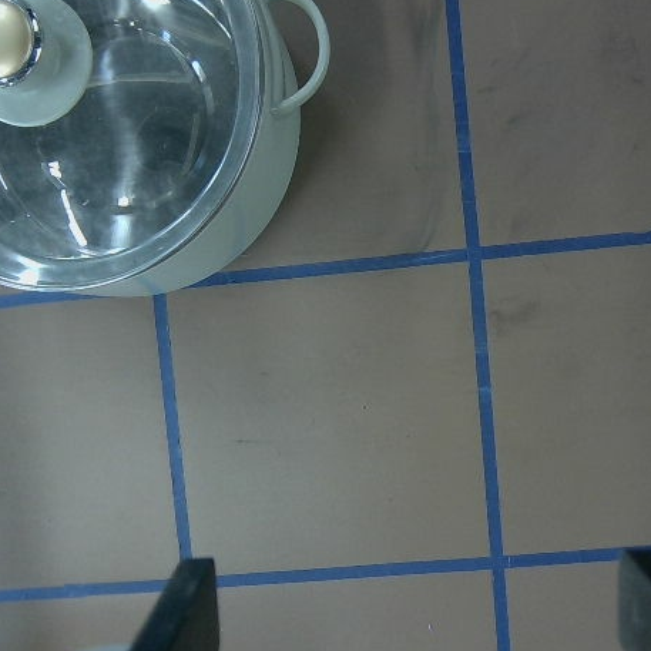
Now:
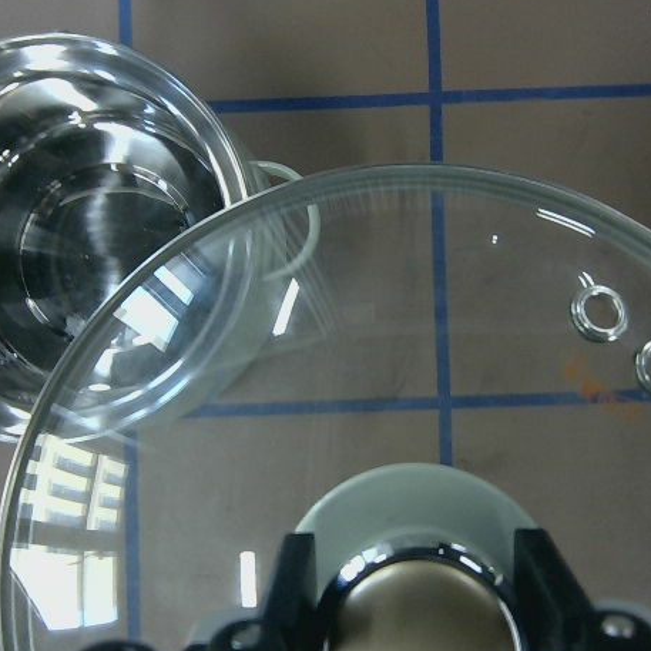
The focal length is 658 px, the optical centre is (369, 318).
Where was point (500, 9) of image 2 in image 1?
out of view
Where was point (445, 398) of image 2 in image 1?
[474, 249]
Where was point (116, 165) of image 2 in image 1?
[120, 22]
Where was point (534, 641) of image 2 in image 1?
on the gripper
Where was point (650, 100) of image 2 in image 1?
out of view
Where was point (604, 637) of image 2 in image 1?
on the gripper
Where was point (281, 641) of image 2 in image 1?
on the gripper
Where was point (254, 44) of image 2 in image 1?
out of view
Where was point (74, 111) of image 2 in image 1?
out of view
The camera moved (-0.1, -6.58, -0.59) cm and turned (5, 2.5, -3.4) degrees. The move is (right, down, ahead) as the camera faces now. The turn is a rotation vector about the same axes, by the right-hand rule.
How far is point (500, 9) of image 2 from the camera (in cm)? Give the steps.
Same point in image 1: out of view, so can't triangulate
Depth ≈ 50.9 cm
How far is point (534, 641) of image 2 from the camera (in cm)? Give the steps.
Same point in image 1: it moves with the camera, so can't triangulate
Depth ≈ 13.6 cm
